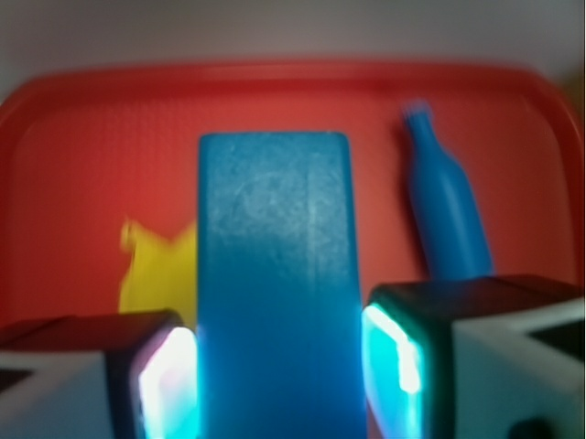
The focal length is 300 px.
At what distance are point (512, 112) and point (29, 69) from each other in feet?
1.095

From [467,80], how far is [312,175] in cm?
18.7

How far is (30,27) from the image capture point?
18.5 centimetres

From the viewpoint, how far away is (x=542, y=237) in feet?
0.640

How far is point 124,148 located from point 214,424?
0.540ft

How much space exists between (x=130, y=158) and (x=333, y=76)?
13.5 centimetres

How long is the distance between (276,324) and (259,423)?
0.024 m

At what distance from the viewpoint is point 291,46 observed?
195 mm

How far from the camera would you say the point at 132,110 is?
7.19 inches

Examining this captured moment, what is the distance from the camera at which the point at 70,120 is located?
179 mm

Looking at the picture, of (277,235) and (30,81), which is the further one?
(30,81)

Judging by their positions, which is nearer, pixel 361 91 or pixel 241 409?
pixel 241 409

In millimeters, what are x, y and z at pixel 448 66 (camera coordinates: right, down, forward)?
(113, -105, 191)

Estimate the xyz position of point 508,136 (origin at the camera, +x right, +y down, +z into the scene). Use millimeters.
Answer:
(163, -62, 202)

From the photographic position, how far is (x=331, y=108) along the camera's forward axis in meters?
0.192

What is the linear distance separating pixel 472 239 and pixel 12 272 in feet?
0.884

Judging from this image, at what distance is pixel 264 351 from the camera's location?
0.072m

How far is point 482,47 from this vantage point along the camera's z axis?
0.660ft

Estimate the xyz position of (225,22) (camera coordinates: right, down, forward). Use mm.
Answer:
(-35, -135, 195)

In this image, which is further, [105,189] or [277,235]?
[105,189]

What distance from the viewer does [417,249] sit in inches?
7.39
